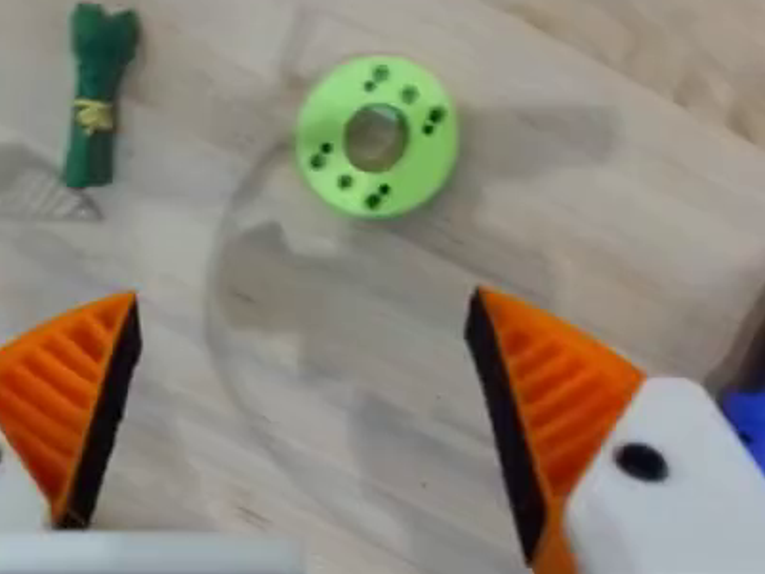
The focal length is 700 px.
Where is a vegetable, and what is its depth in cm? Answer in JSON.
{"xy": [98, 90], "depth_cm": 38.7}
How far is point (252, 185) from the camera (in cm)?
41.0
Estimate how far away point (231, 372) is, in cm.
43.0
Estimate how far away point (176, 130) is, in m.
0.406
